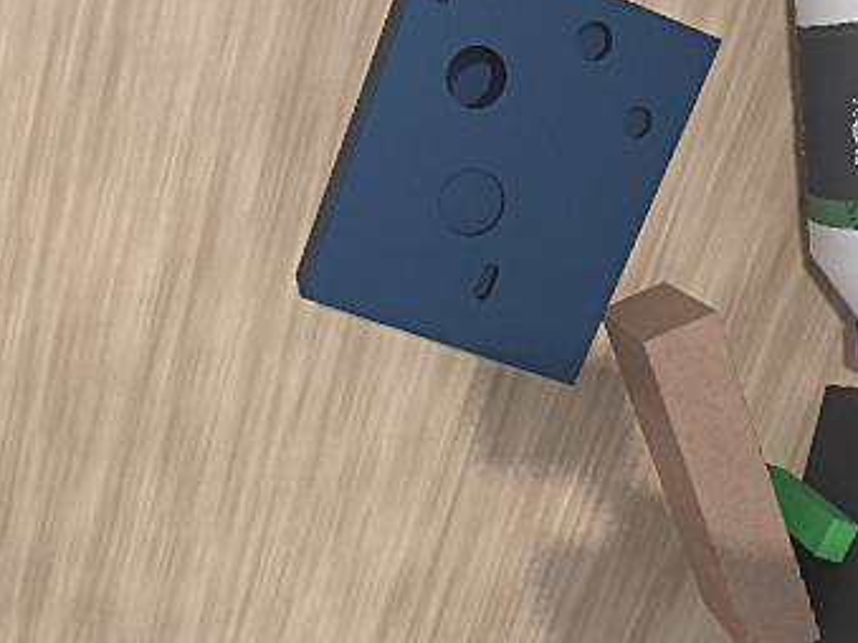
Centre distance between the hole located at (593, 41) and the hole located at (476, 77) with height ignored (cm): 4 centimetres
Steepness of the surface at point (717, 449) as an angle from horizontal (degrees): 0 deg
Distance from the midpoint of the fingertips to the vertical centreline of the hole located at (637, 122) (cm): 8 centimetres
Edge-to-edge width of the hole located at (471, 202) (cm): 2 centimetres
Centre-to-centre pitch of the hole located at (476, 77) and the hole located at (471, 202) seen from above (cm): 4 centimetres
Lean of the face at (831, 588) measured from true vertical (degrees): 0 deg
